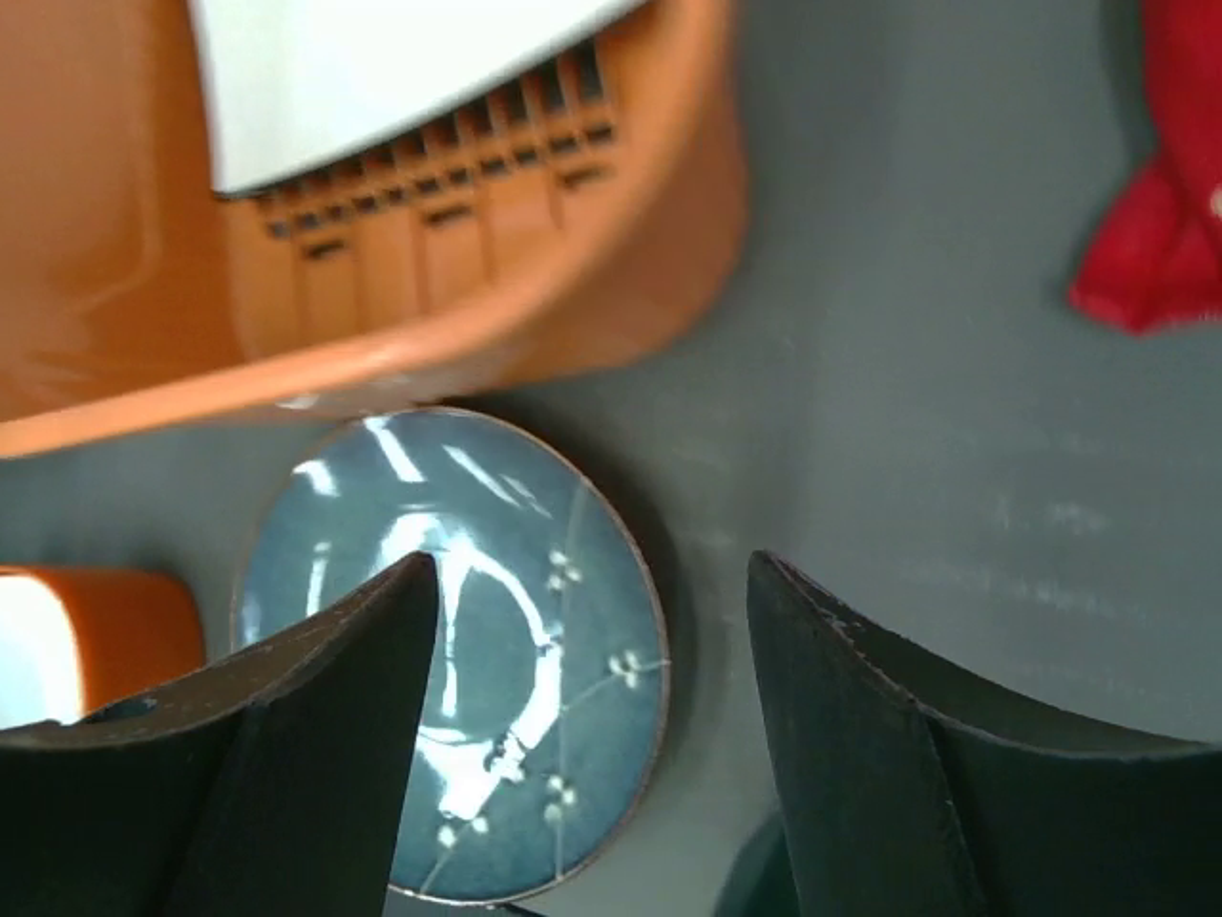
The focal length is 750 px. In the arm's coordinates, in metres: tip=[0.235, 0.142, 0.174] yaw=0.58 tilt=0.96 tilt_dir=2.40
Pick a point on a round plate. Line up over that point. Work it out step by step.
Round plate: at (548, 677)
Where the gripper would land: (732, 532)
Error right in the image ≈ -0.077 m
Error up in the image ≈ -0.063 m
Image right, in the arm's axes = (cos(yaw), sin(yaw)) = (cos(0.58), sin(0.58)) = (0.836, 0.548)
Image up, in the arm's axes = (-sin(yaw), cos(yaw)) = (-0.548, 0.836)
Move = error right × image right + error up × image up = -0.077 × (0.836, 0.548) + (-0.063) × (-0.548, 0.836) = (-0.030, -0.095) m
Target = tip + move = (0.235, 0.142) + (-0.030, -0.095) = (0.205, 0.047) m
Length of the move = √((-0.030)² + (-0.095)²) = 0.100 m
Lined up already (within 0.02 m)? 0.100 ≥ 0.02, so no
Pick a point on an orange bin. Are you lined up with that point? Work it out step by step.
Orange bin: at (155, 281)
Where the gripper would land: (732, 532)
Error right in the image ≈ -0.247 m
Error up in the image ≈ 0.109 m
Image right, in the arm's axes = (cos(yaw), sin(yaw)) = (cos(0.58), sin(0.58)) = (0.836, 0.548)
Image up, in the arm's axes = (-sin(yaw), cos(yaw)) = (-0.548, 0.836)
Move = error right × image right + error up × image up = -0.247 × (0.836, 0.548) + 0.109 × (-0.548, 0.836) = (-0.266, -0.044) m
Target = tip + move = (0.235, 0.142) + (-0.266, -0.044) = (-0.031, 0.098) m
Length of the move = √((-0.266)² + (-0.044)²) = 0.270 m
Lined up (within 0.02 m)? 0.270 ≥ 0.02, so no
